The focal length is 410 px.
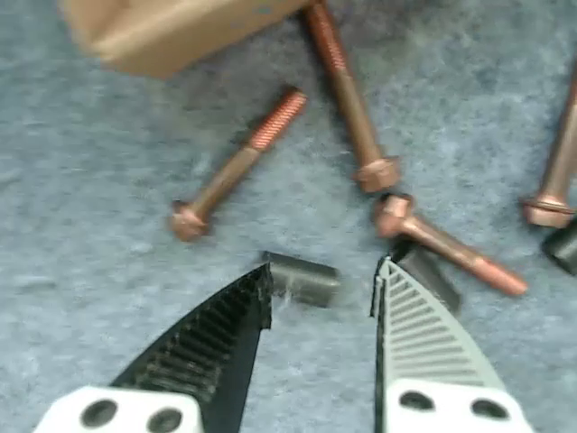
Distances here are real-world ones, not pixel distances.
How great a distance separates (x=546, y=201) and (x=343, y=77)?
0.091 meters

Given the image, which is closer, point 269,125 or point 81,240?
point 269,125

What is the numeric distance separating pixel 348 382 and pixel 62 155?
16.3 cm

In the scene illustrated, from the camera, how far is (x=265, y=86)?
16.3 cm

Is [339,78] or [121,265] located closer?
[339,78]

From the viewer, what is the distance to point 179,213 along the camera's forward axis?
0.535ft

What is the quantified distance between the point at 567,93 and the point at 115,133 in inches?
7.11

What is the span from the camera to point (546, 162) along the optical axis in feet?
0.540

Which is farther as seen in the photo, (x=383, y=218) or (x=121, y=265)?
(x=121, y=265)

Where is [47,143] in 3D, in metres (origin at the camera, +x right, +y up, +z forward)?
(-0.101, 0.031, 0.172)

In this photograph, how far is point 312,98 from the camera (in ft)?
0.534

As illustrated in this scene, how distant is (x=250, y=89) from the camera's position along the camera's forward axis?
163mm

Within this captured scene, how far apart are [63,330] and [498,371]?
202 millimetres

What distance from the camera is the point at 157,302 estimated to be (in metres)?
0.187

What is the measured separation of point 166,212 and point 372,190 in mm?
88

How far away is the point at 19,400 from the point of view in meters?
0.199

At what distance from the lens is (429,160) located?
16.6cm

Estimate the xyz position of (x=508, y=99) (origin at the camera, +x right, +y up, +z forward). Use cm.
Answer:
(8.6, 4.5, 15.9)

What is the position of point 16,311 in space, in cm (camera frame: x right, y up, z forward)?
(-12.5, -4.4, 18.8)

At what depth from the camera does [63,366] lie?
193 mm

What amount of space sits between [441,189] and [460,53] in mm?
53
